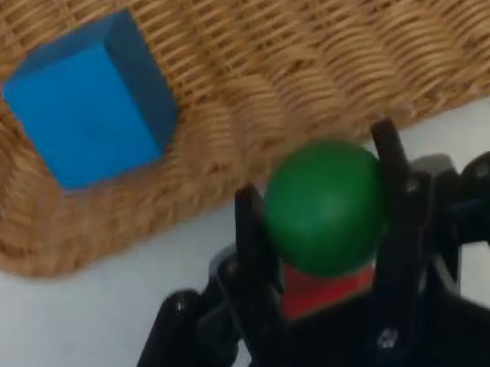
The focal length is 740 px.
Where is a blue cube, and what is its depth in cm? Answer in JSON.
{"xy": [91, 100], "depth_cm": 30.1}
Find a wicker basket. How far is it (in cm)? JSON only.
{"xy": [274, 66], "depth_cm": 33.9}
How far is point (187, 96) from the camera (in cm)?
35.0
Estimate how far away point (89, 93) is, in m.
0.30
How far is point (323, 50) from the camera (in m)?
0.33
